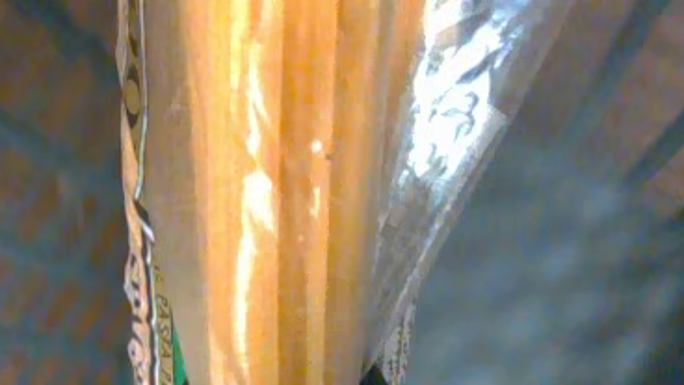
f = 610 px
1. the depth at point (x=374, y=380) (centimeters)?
8.4
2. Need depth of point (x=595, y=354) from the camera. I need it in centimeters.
29.0
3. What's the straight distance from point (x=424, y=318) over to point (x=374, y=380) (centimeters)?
22.8
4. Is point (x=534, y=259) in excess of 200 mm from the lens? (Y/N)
Y
